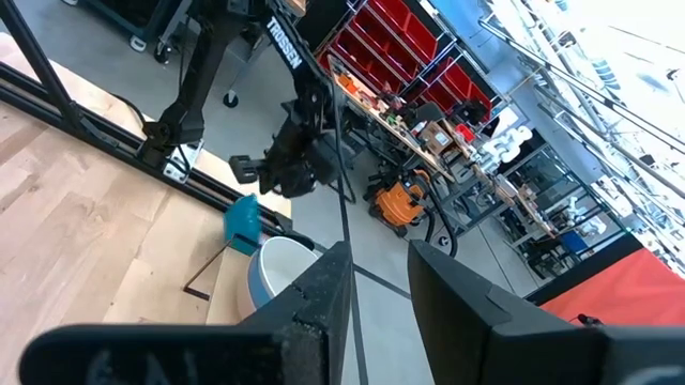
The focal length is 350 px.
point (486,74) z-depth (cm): 526.3
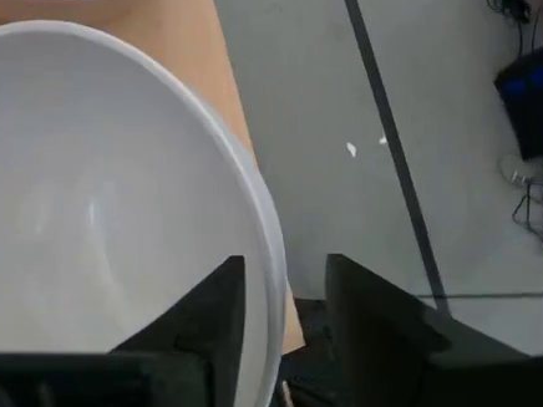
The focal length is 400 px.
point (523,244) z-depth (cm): 196.6
